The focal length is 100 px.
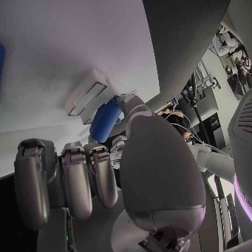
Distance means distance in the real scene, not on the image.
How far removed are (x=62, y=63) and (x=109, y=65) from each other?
51 millimetres

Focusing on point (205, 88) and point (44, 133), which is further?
point (205, 88)

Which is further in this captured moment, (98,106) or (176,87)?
(176,87)

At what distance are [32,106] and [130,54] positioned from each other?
11.5 cm

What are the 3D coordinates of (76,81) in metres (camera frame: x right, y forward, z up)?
(-0.051, 0.092, 0.038)

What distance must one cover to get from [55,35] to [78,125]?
160 millimetres

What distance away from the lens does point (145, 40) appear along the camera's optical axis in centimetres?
9.2

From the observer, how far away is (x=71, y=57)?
0.07 m

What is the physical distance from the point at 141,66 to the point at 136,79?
2.8cm

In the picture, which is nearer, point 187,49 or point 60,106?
point 60,106

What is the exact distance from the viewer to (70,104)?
0.11m

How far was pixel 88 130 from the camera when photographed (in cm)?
23.8

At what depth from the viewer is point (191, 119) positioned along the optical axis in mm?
1274

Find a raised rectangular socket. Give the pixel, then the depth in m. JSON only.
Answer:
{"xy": [86, 100], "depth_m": 0.110}

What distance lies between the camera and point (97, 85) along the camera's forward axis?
96 millimetres

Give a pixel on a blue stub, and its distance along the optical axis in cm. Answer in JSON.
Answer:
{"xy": [105, 122], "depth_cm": 13.3}

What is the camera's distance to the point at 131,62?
0.12 m

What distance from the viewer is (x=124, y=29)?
0.07 meters

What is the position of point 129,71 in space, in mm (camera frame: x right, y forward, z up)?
(4, 130, 60)
